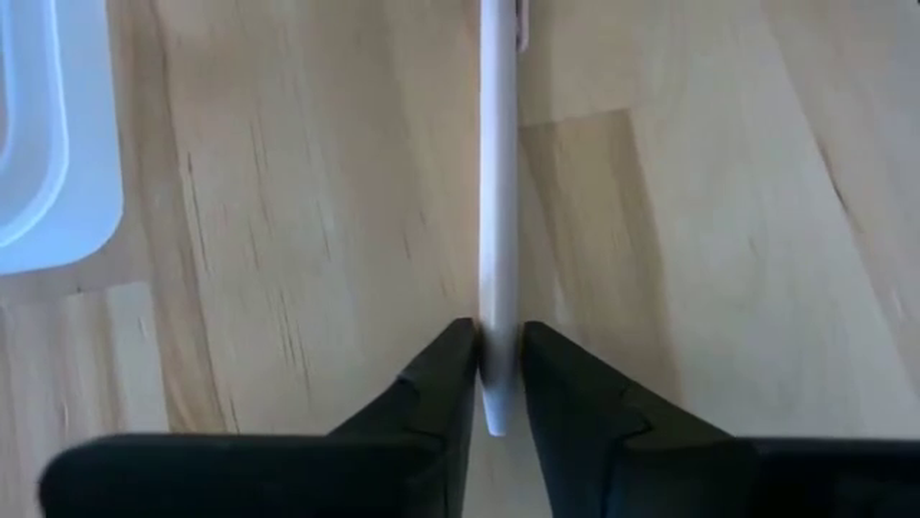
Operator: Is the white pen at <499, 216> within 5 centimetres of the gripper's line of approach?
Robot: yep
